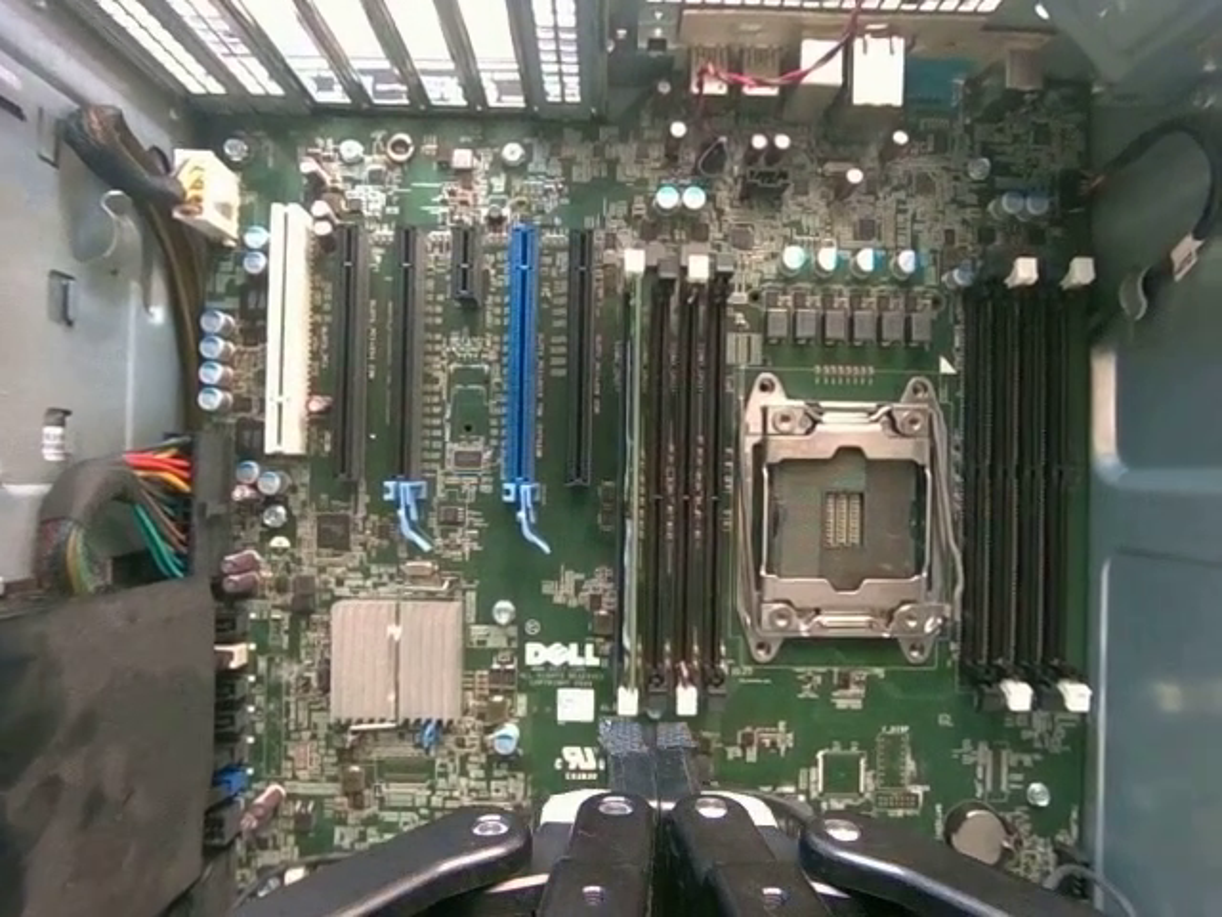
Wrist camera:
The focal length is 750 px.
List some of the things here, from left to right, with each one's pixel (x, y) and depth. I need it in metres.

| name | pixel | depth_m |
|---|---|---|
| multicolored wire bundle | [155, 484] | 0.240 |
| white expansion slot | [289, 293] | 0.259 |
| black memory slot | [352, 300] | 0.263 |
| black memory slot | [407, 318] | 0.263 |
| green computer motherboard | [453, 604] | 0.266 |
| blue expansion slot | [520, 490] | 0.262 |
| black memory slot | [581, 304] | 0.268 |
| black memory slot | [627, 449] | 0.268 |
| black memory slot | [657, 367] | 0.272 |
| black memory slot | [688, 386] | 0.271 |
| black memory slot | [976, 323] | 0.273 |
| black memory slot | [999, 346] | 0.272 |
| black memory slot | [1016, 383] | 0.275 |
| black memory slot | [1033, 306] | 0.272 |
| black memory slot | [1060, 341] | 0.274 |

